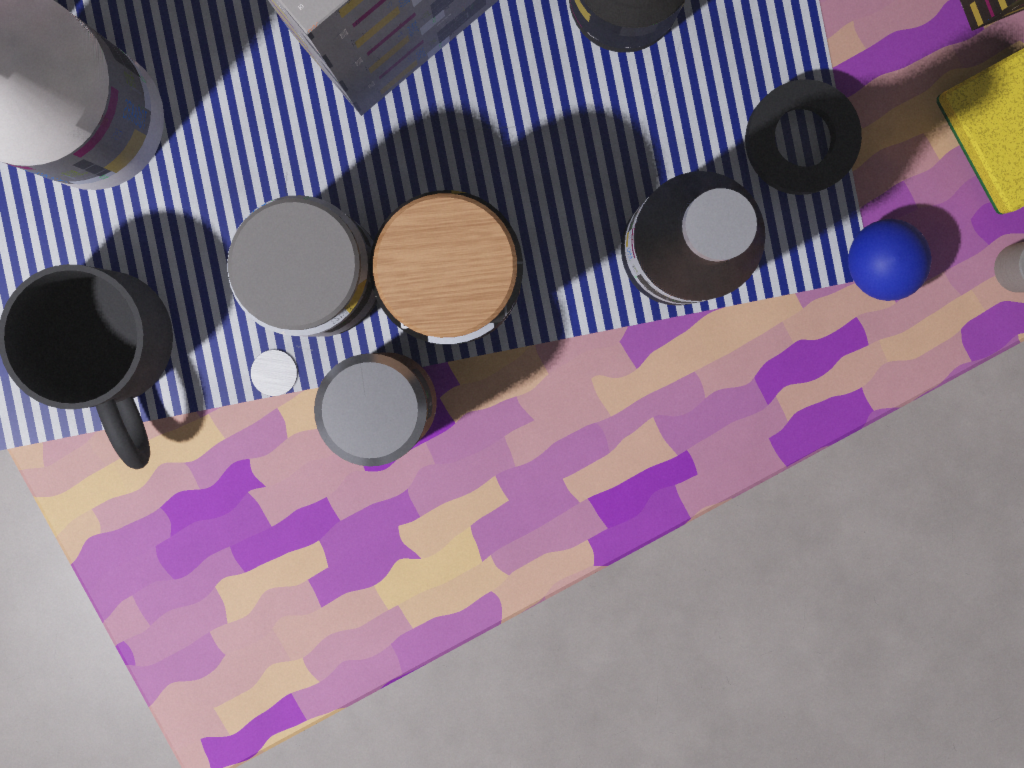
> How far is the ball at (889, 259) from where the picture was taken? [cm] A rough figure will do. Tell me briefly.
I'd estimate 106 centimeters.
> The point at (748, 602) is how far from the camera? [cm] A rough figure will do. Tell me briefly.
Looks like 185 centimeters.
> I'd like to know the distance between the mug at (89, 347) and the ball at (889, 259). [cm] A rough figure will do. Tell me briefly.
About 42 centimeters.
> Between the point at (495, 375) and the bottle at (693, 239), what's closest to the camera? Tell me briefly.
That would be the bottle at (693, 239).
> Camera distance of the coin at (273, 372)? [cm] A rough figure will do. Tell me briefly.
Close to 110 centimeters.
